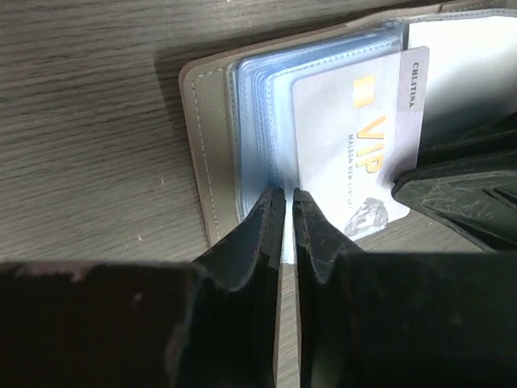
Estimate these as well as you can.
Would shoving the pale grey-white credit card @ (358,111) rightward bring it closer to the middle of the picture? No
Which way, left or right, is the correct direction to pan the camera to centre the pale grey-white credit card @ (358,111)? Right
